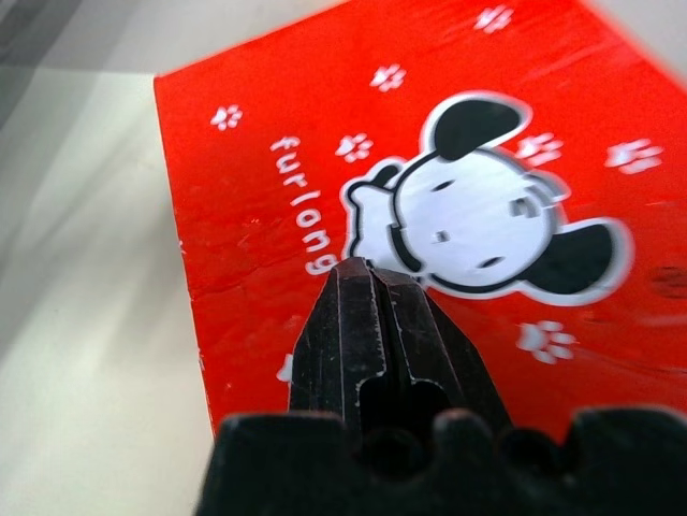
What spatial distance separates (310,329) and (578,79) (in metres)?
0.120

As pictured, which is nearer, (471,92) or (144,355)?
(471,92)

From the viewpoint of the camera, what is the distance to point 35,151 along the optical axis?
309 millimetres

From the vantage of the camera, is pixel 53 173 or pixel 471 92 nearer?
pixel 471 92

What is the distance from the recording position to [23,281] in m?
0.252

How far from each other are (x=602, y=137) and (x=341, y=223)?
0.079 meters

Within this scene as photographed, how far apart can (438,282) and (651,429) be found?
0.220 feet

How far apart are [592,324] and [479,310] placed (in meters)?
0.026

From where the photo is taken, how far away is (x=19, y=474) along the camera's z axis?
19.3cm

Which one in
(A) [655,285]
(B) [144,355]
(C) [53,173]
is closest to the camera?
(A) [655,285]

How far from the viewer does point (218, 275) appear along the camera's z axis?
0.135 meters

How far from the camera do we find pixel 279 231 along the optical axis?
0.134 metres

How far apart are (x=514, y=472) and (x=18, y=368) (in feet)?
0.850

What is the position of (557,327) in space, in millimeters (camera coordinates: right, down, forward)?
(53, 17, 102)

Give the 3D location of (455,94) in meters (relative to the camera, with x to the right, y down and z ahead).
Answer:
(0.039, -0.054, 0.141)

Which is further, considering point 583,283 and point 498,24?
point 498,24

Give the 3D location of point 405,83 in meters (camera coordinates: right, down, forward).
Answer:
(0.023, -0.061, 0.148)

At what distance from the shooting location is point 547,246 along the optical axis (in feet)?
0.363

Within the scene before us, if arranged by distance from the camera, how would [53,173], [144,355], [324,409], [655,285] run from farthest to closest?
[53,173] → [144,355] → [655,285] → [324,409]

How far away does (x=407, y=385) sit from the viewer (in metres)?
0.063

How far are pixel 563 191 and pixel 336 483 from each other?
3.99 inches

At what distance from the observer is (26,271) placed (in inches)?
10.05

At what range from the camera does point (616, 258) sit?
10.5cm
